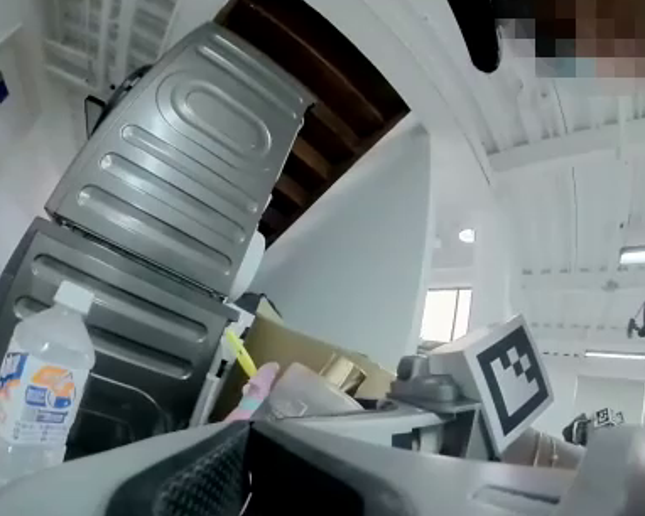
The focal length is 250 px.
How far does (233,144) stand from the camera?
0.67 meters

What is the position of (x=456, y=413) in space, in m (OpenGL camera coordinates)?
(0.089, -0.092, -0.140)

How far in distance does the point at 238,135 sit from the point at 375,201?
120.3 centimetres

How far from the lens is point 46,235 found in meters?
0.32

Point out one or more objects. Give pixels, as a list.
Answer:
- water bottle (34,397)

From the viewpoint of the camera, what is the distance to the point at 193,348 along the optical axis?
0.51 metres

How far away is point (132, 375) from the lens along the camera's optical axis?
401 mm

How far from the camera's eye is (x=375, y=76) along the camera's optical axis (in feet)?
5.23

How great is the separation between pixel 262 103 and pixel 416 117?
1.24m

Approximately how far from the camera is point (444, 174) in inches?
77.18

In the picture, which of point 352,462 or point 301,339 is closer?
point 352,462

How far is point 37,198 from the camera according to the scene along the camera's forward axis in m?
1.39

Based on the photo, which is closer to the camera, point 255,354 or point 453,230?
point 255,354

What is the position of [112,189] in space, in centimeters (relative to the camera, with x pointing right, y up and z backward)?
(-44.4, 17.1, -43.1)

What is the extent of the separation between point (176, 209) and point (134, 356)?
358 mm

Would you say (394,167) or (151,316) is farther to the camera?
(394,167)

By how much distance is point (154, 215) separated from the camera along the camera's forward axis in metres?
0.49

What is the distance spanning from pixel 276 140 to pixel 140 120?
0.41 metres
